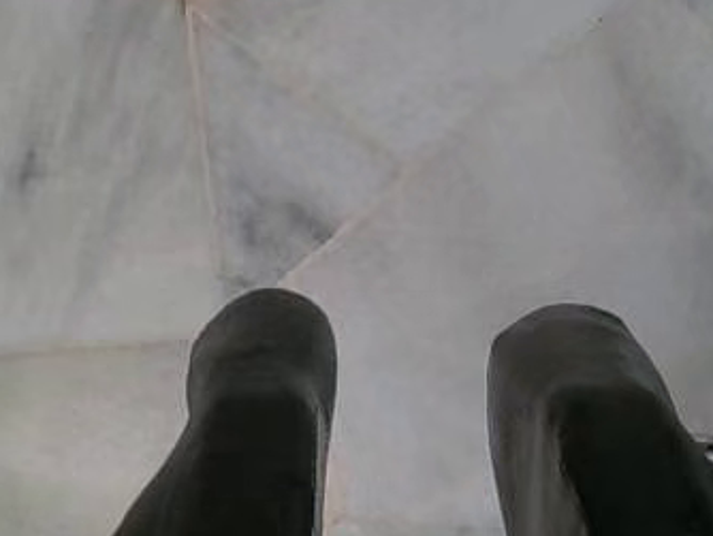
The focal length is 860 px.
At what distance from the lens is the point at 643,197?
0.62 metres

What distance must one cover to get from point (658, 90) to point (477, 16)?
142 millimetres

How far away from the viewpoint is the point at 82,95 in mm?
685

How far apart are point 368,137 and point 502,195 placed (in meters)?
0.11

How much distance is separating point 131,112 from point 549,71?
1.058 ft

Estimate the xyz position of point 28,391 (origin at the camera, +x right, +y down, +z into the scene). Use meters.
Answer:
(-0.268, 0.101, 0.692)

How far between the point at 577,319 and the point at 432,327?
21.77 inches

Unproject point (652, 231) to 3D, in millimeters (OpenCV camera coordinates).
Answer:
(212, -26, 622)

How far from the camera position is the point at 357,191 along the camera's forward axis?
652 millimetres

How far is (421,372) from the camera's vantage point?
646 mm

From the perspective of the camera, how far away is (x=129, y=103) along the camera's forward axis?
681 millimetres

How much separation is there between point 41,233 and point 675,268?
19.27 inches

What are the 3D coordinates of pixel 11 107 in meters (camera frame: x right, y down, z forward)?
(-0.280, -0.129, 0.694)

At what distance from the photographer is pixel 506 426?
87 mm

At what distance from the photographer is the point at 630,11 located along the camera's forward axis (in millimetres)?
624

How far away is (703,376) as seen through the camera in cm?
61.7

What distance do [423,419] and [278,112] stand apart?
25.9 cm

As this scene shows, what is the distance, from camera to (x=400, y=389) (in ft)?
2.13
